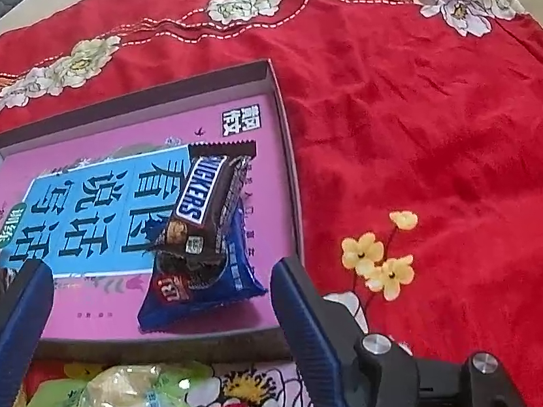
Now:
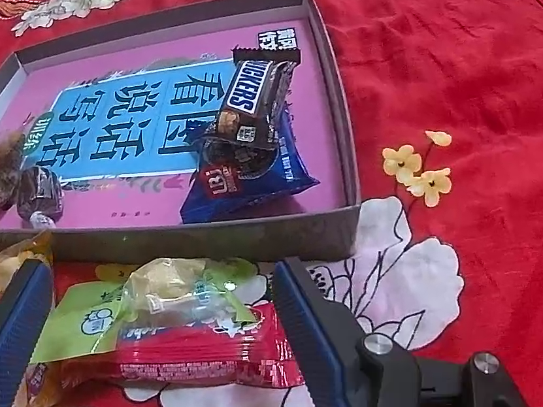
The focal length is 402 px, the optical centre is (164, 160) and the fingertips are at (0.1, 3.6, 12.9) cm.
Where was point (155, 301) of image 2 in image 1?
out of view
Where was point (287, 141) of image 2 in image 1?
[236, 248]
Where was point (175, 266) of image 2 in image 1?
[128, 378]
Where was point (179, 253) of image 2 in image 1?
[136, 358]
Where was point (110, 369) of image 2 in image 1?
out of view
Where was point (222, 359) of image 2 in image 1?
out of view
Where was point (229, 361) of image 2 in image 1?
out of view
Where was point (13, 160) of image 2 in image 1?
out of view
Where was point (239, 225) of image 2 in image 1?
[186, 339]
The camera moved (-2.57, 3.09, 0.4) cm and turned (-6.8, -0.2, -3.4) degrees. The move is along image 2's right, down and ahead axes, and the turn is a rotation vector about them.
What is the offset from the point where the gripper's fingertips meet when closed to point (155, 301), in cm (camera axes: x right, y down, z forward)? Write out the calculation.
Match in image 1: out of view, so can't triangulate
Estimated depth ~ 15.8 cm
Right of the camera ~ -0.4 cm
Down from the camera ~ 5.8 cm
Offset = (right, down, depth) - fingertips = (-0.4, 5.8, 15.8) - (0.1, 3.6, 12.9) = (-0.5, 2.2, 2.9) cm
Between the fingers? no
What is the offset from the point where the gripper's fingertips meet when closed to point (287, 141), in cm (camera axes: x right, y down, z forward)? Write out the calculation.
Match in image 1: (236, 248)
Lens distortion: small
Corrected for the turn = (236, 248) rotated by (6.8, 0.2, 3.4) degrees = (232, 203)
Disparity in y = 203 - 141 = 62 px
Pixels from centre = 203 - 160 = 43 px
Depth = (focal length * move down - pixels from centre * move ahead) / disparity = (402 * 3.09 - 43 * 0.4) / 62 = (1242.18 - 17.2) / 62 = 1224.98 / 62 = 19.8 cm
Right of the camera ~ 6.2 cm
Down from the camera ~ -0.9 cm
Offset = (right, down, depth) - fingertips = (6.2, -0.9, 19.8) - (0.1, 3.6, 12.9) = (6.1, -4.5, 6.9) cm
Between the fingers? no
